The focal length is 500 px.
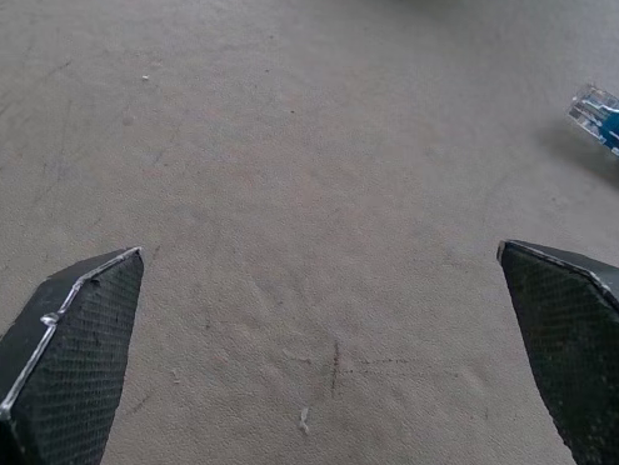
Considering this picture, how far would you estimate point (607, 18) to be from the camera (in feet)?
0.656

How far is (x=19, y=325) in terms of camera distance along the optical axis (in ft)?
0.211

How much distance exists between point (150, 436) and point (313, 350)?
0.131 feet

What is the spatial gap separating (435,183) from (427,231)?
1.8 centimetres

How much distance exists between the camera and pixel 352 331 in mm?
121

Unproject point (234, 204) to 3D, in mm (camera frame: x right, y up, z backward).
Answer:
(-21, 8, -135)

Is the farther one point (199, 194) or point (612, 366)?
point (199, 194)

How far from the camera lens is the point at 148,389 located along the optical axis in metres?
0.107

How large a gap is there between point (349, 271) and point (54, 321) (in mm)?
79

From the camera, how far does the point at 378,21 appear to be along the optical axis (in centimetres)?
18.3

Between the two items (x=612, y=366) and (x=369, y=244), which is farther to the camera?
(x=369, y=244)

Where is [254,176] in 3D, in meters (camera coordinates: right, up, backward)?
(-0.016, 0.016, -0.140)

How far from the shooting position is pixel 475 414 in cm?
11.4

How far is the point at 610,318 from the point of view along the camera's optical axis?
70 mm

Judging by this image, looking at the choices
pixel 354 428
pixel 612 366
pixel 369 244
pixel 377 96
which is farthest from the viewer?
pixel 377 96

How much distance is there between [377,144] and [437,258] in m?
0.040

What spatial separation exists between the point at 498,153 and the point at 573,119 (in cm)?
3.4

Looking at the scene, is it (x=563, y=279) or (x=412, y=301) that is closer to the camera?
(x=563, y=279)

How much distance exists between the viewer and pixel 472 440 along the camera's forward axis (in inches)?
4.37

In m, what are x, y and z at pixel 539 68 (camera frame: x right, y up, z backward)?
(0.083, 0.060, -0.180)

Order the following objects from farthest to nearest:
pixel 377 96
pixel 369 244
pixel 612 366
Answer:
1. pixel 377 96
2. pixel 369 244
3. pixel 612 366

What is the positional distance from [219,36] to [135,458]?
0.438 ft

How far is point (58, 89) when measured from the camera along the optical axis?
14.7 cm
